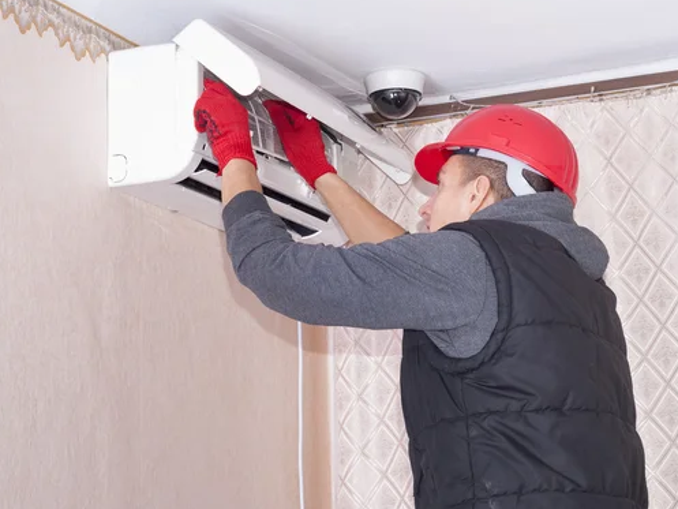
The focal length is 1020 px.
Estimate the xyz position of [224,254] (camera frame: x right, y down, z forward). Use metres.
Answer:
(-0.26, 0.00, 2.35)

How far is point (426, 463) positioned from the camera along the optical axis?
1.61 metres

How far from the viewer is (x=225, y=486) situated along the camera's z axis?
7.47 feet

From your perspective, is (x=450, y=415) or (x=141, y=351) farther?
(x=141, y=351)

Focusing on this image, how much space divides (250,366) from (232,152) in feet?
2.61

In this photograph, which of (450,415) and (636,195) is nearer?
(450,415)

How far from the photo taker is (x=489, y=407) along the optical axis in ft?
5.07

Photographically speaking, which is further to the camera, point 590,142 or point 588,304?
point 590,142

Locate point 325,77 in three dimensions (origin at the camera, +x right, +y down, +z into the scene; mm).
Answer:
(-32, -417, 2400)

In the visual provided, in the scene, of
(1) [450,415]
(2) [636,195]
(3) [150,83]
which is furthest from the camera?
(2) [636,195]

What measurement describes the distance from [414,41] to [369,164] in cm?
56

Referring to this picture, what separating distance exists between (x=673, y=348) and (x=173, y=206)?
3.91ft

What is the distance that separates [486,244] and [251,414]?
1.04 metres

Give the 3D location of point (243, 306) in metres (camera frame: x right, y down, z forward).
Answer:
(-0.23, 0.12, 2.42)

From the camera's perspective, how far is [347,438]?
2634 mm

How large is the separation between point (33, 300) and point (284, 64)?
2.85 ft

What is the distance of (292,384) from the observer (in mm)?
2594

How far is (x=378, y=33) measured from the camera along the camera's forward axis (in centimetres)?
214

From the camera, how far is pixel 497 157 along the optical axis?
180 cm

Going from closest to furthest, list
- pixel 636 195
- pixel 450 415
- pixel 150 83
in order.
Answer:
pixel 450 415 → pixel 150 83 → pixel 636 195

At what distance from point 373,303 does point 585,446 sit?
15.8 inches

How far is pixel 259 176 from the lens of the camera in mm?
2040

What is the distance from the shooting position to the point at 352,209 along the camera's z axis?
219 centimetres
